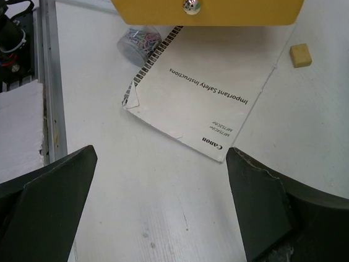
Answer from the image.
Would the hand remain short of the small tan eraser at <300, 56> following a 50 cm forward move along its axis? Write 1 for yes and 0 for no. -> 0
Do I correct left or right to get aligned with the small tan eraser at <300, 56>? -> Right
